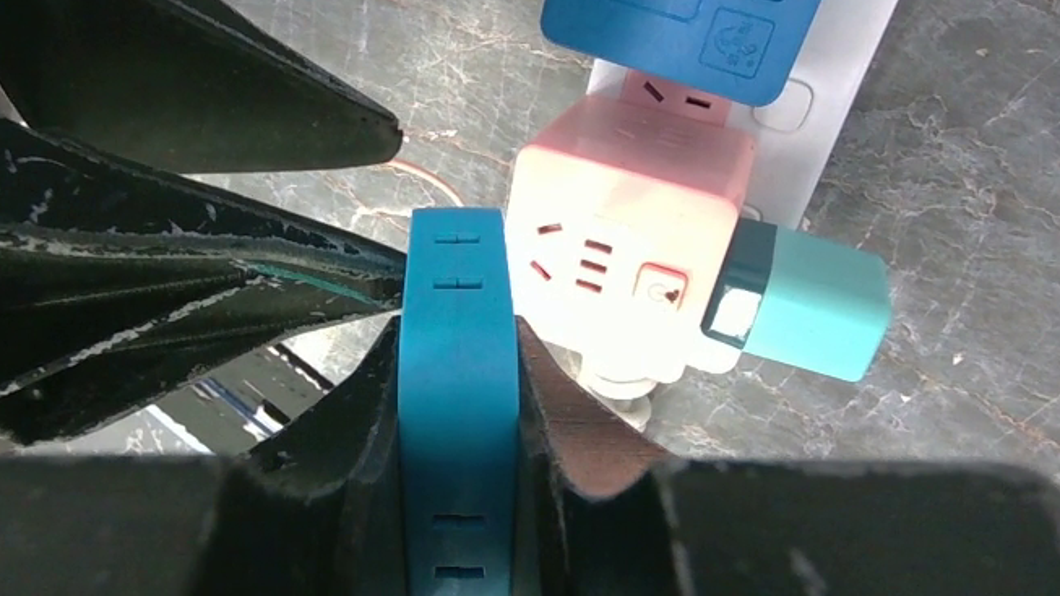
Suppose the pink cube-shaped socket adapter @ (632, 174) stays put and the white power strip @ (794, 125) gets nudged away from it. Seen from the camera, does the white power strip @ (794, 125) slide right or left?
Right.
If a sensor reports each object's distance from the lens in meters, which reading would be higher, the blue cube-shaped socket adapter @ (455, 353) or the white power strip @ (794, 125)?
The white power strip.
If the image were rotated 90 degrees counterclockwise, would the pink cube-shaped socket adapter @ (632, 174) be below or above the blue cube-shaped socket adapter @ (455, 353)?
Above.
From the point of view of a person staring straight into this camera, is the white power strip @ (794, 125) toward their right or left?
Left.
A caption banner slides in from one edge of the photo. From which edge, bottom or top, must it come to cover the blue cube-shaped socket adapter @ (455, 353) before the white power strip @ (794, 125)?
Bottom.
